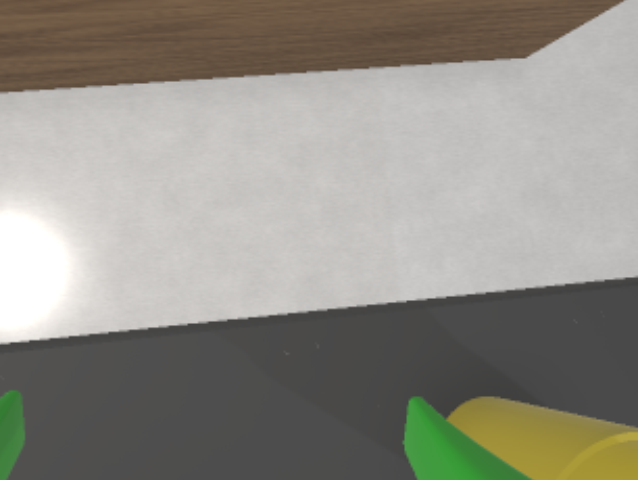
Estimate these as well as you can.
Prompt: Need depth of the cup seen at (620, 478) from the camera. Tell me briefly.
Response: It's 0.297 meters away.

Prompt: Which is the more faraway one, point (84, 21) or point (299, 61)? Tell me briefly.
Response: My answer is point (299, 61).

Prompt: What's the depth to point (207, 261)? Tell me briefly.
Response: I'd say 1.018 meters.

